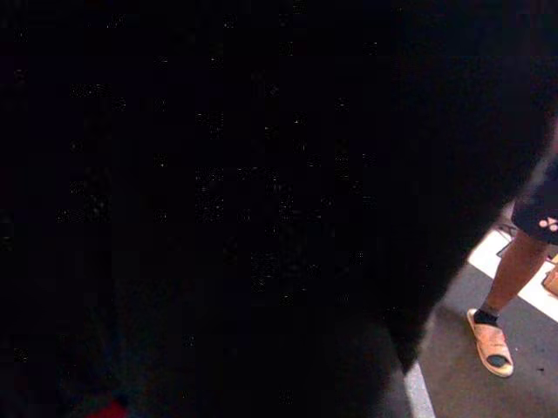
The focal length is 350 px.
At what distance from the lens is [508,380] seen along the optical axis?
942 mm

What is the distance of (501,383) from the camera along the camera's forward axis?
0.936 meters

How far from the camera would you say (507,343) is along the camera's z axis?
38.92 inches

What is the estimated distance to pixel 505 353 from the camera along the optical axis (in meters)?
0.955

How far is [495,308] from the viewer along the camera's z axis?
0.988 meters

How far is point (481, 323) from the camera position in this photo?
99.7 centimetres
